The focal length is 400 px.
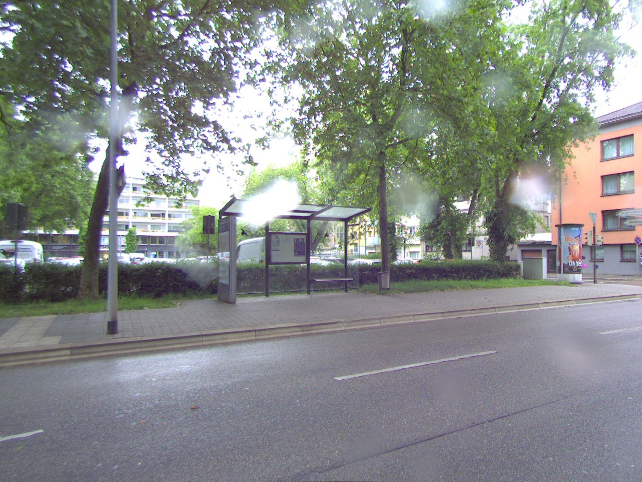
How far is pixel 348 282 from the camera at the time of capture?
16.6 meters

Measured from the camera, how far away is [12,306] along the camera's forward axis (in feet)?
32.5

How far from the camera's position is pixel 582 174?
3251 cm

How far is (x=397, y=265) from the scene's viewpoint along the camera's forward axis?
18.4 m

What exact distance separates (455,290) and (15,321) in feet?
39.9

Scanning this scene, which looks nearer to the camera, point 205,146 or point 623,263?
point 205,146

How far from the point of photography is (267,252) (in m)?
13.0

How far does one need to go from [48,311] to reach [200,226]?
19.5 ft

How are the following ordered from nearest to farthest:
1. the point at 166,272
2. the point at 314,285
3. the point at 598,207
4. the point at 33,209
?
the point at 166,272 < the point at 314,285 < the point at 598,207 < the point at 33,209

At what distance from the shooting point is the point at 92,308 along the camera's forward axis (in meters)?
9.64

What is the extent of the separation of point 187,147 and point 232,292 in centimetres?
723

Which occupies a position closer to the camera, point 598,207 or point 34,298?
point 34,298

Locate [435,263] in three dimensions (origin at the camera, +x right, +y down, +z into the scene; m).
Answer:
(5.52, 1.05, 18.71)

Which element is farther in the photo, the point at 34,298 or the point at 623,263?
the point at 623,263

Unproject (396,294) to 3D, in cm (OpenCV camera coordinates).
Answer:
(244, 166, 1262)

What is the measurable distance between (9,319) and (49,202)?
49296mm

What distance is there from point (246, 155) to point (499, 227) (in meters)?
14.2

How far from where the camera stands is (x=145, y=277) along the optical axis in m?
13.2

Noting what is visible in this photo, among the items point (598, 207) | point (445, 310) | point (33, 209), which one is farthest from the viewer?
point (33, 209)

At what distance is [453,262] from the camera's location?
19418 mm

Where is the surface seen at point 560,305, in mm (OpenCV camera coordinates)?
(7232, 1868, 11533)

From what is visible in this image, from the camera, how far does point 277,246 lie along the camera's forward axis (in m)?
13.2

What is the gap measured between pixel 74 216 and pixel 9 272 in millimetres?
48554
